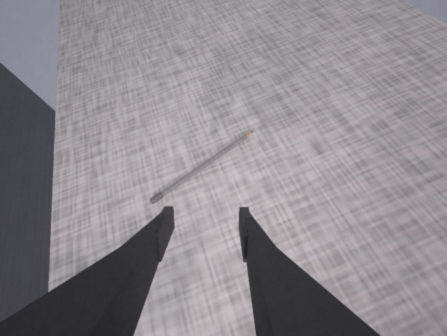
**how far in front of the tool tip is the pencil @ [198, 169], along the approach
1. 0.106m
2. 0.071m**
1.

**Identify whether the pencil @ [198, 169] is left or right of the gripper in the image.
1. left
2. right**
1.

